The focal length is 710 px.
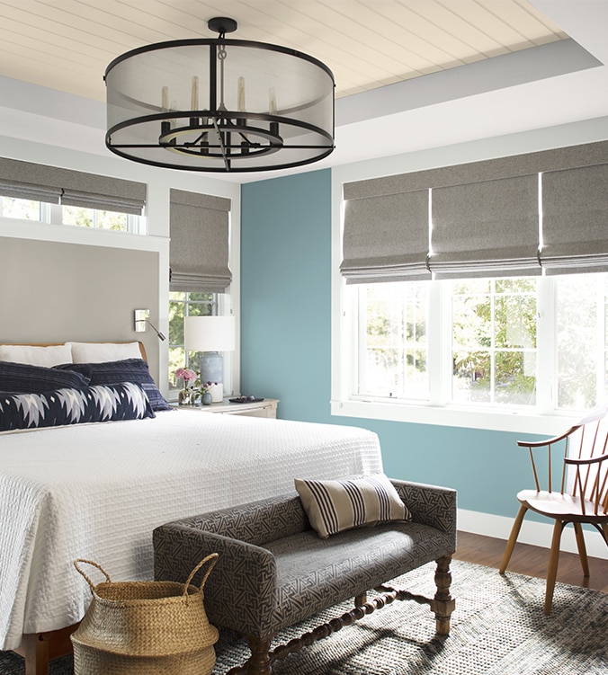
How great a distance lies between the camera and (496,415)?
14.8ft

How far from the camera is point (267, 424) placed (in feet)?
13.0

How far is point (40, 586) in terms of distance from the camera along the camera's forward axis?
2359 mm

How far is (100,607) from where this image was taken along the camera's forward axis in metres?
2.20

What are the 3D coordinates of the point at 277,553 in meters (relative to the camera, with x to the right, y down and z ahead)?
(-0.10, 0.81, 2.66)

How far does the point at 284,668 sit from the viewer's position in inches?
109

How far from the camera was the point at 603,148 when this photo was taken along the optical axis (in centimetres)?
409

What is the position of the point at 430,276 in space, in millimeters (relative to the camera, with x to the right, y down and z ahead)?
(858, -415, 4836)

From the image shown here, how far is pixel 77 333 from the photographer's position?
189 inches

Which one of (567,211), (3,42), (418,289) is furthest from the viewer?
(418,289)

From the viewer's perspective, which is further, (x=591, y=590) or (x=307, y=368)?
(x=307, y=368)

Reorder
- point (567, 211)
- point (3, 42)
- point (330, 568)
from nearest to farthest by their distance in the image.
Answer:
1. point (330, 568)
2. point (3, 42)
3. point (567, 211)

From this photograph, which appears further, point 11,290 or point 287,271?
point 287,271

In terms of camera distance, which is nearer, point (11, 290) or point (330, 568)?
point (330, 568)

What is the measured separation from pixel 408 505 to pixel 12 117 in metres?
3.09

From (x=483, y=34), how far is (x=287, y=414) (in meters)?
3.28

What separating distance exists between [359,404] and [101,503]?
9.59 feet

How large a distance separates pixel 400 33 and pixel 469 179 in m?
1.53

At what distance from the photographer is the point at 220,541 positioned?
2350 mm

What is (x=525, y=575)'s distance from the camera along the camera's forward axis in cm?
378

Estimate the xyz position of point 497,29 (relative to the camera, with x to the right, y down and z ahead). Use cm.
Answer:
(89, -142, 327)

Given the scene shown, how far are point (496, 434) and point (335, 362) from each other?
4.51 feet

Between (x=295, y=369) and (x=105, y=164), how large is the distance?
209cm
